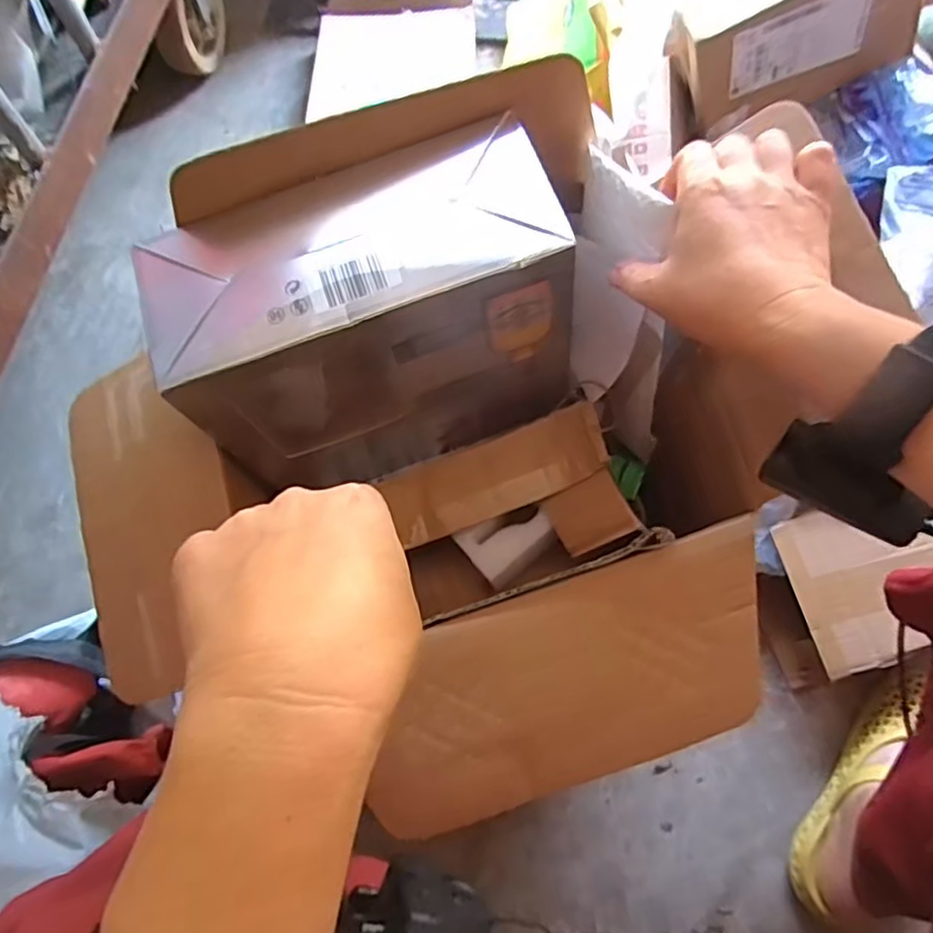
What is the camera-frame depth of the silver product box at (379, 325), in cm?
43.0
